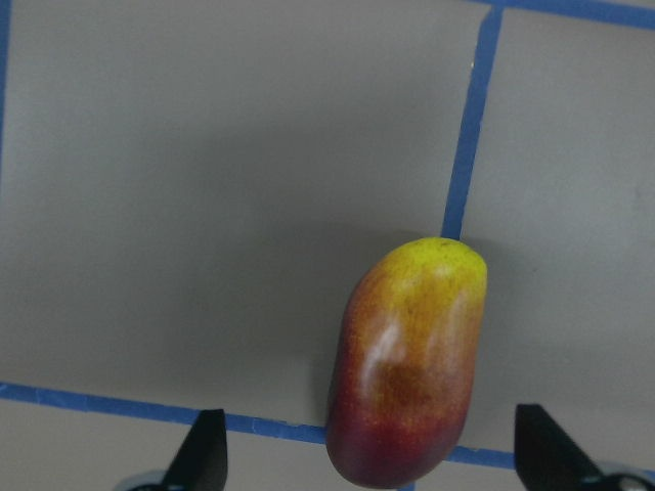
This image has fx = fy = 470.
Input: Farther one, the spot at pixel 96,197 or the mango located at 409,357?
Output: the spot at pixel 96,197
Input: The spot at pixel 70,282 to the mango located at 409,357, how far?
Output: about 17.9cm
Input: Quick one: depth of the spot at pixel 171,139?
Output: about 23.7cm
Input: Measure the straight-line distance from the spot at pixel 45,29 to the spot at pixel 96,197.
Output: about 8.5cm
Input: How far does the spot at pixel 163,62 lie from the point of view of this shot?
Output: about 23.2cm
